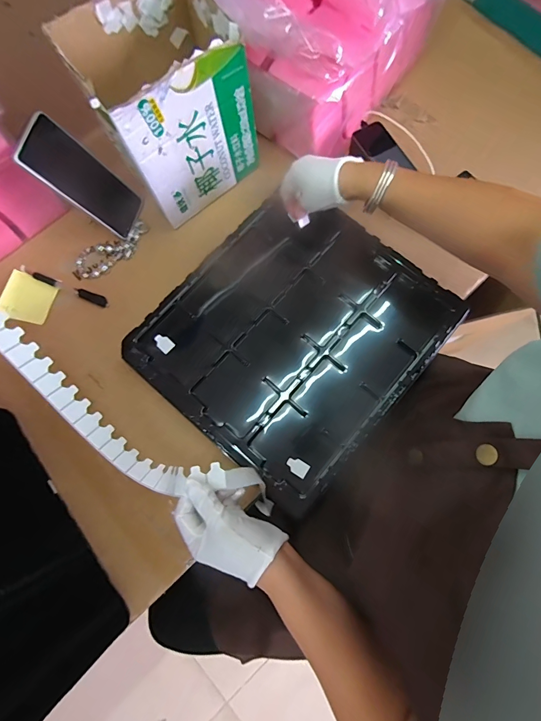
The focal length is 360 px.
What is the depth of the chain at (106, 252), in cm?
56.0
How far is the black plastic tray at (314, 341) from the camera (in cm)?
50.6
